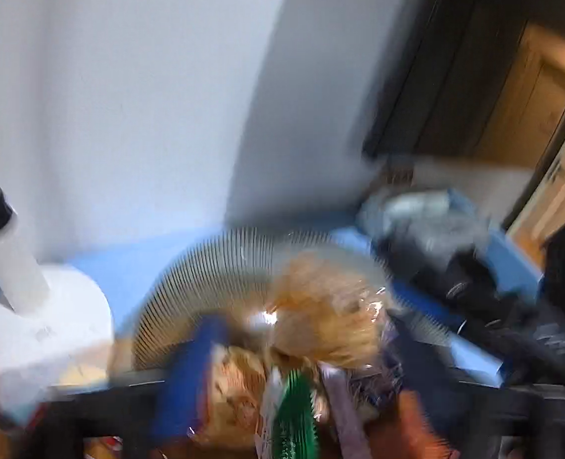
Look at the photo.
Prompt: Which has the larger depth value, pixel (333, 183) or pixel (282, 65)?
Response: pixel (333, 183)

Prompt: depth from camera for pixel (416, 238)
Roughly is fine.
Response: 41cm

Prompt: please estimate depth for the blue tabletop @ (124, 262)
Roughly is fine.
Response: 33cm

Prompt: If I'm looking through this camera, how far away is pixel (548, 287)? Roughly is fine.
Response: 17cm

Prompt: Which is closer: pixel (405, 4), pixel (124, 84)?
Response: pixel (124, 84)

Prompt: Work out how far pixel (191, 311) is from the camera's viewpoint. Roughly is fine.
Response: 22cm

